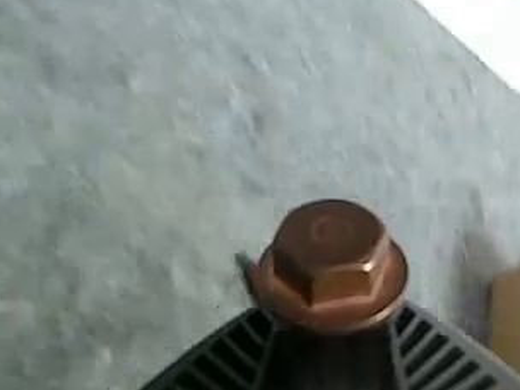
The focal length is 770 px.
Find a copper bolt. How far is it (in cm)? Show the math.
Pixel: (330, 274)
Endpoints: (274, 238), (401, 302)
Size in the image = √((401 − 274)² + (302 − 238)²) = 142 px
True size ≈ 2.0 cm
Depth = focal length × true size / size in the image = 770 × 2.0 / 142 = 10.8 cm
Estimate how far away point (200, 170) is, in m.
0.30
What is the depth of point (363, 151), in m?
0.39
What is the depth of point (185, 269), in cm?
26.5
